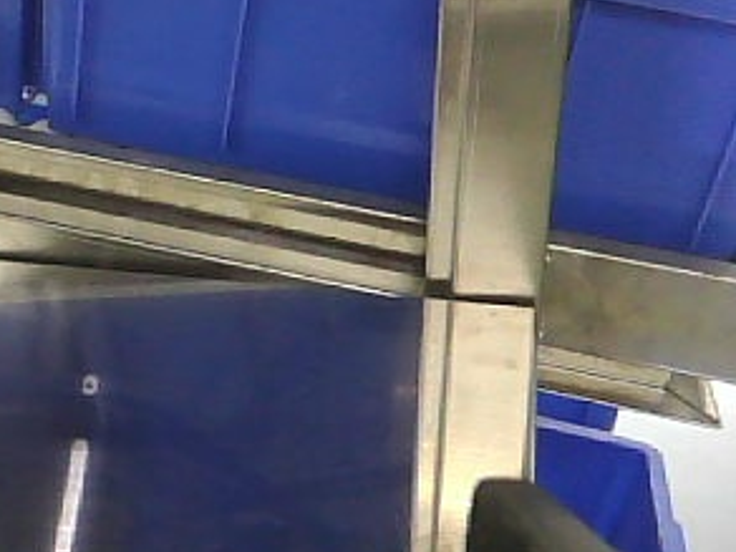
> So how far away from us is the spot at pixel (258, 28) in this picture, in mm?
755 mm
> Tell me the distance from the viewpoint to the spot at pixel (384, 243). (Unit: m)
0.748 m
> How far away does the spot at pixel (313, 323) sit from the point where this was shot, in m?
0.685 m
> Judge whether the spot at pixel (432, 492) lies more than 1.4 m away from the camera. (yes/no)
No
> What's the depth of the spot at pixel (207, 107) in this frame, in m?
0.784 m
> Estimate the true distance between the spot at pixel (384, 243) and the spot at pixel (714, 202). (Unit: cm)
19.7 cm
